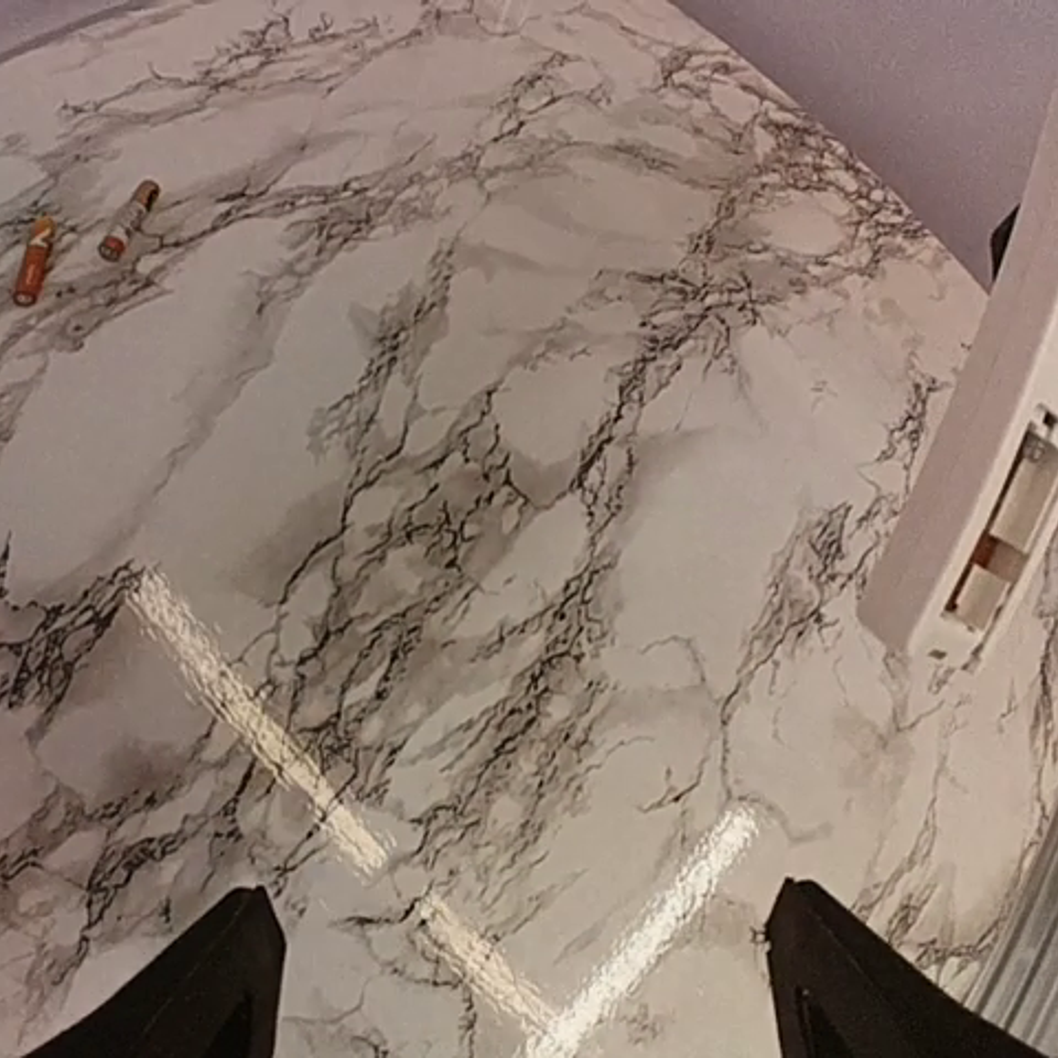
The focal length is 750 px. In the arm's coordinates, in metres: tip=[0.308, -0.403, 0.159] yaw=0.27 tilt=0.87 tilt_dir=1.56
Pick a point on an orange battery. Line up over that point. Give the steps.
Orange battery: at (45, 230)
Spot straight below the gripper: (385, 880)
Offset right in the image ~ -0.169 m
Offset up in the image ~ 0.239 m
Image right, in the arm's axes = (cos(yaw), sin(yaw)) = (cos(0.27), sin(0.27)) = (0.964, 0.267)
Image up, in the arm's axes = (-sin(yaw), cos(yaw)) = (-0.267, 0.964)
Move = offset right * image right + offset up * image up = -0.169 * (0.964, 0.267) + 0.239 * (-0.267, 0.964) = (-0.227, 0.185) m
New position = tip + move = (0.308, -0.403) + (-0.227, 0.185) = (0.081, -0.218) m
Length of the move = sqrt((-0.227)**2 + 0.185**2) = 0.293 m
Lined up already (within 0.02 m)? 0.293 >= 0.02, so no
